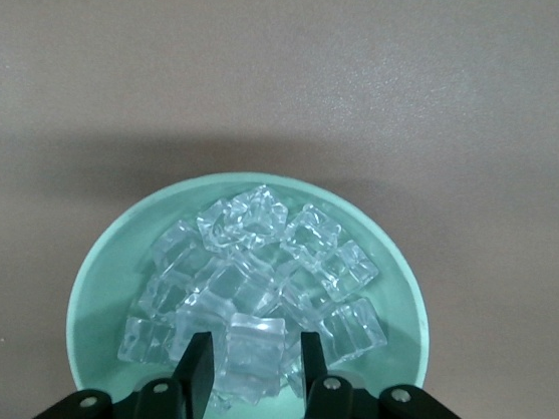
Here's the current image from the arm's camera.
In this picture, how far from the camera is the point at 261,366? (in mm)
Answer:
~162 millimeters.
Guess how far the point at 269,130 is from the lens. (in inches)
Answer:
~7.0 inches.
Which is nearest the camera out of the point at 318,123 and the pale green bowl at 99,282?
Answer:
The pale green bowl at 99,282.
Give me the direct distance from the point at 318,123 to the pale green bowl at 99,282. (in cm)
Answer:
~11.4 centimeters.
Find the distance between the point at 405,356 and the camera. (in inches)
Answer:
~5.8 inches.
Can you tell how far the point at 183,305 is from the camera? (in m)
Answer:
~0.168 meters.
